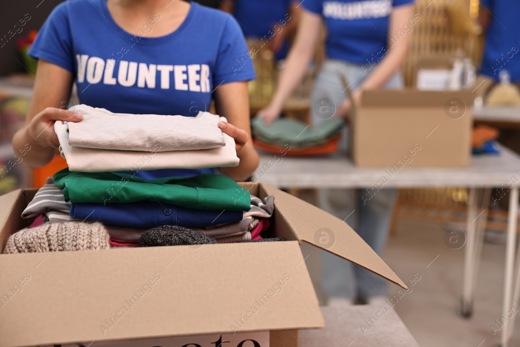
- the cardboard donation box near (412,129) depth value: 83.8 inches
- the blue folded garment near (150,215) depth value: 44.0 inches
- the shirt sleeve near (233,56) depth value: 59.1 inches
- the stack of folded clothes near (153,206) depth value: 44.4 inches
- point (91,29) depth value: 56.1 inches
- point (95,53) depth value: 55.5 inches
